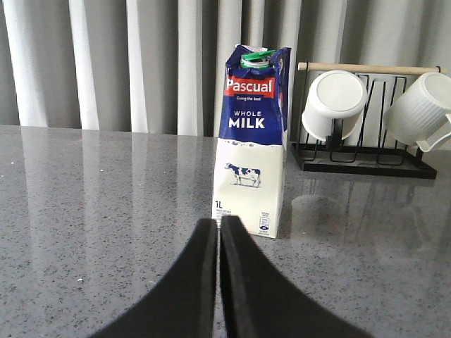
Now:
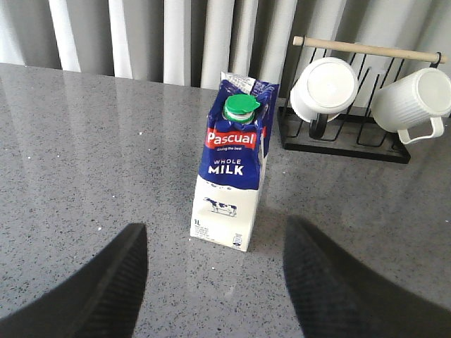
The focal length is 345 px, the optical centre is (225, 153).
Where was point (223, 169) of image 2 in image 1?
[244, 122]
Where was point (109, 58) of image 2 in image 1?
[127, 118]
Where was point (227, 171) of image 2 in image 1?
[248, 125]
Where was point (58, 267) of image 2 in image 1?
[64, 250]
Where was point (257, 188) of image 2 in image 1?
[281, 143]
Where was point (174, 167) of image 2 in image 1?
[191, 182]
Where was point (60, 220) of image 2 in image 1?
[71, 216]
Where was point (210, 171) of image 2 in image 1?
[230, 125]
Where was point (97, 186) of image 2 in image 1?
[111, 194]
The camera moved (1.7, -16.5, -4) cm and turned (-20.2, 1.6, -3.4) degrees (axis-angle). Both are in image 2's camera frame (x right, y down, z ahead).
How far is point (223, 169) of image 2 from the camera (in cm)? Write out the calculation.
Match in image 1: (244, 122)
Lens distortion: small
Without the rotation = (244, 122) rotated by (20.2, -1.6, 3.4) degrees = (242, -9)
Parallax in y = -9 - 169 = -178 px
Pixels from centre = -9 - 153 = -162 px
Depth = (focal length * move down - pixels from centre * move ahead) / parallax = (345 * (-16.5) - (-162) * (-4)) / (-178) = (-5692.5 - 648) / (-178) = -6340.5 / (-178) = 35.6 cm
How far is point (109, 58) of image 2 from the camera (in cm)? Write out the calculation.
Match in image 1: (127, 118)
Lens distortion: small
Without the rotation = (127, 118) rotated by (20.2, -1.6, 3.4) degrees = (111, -23)
Parallax in y = -23 - 58 = -81 px
Pixels from centre = -23 - 153 = -176 px
Depth = (focal length * move down - pixels from centre * move ahead) / parallax = (345 * (-16.5) - (-176) * (-4)) / (-81) = (-5692.5 - 704) / (-81) = -6396.5 / (-81) = 79.0 cm
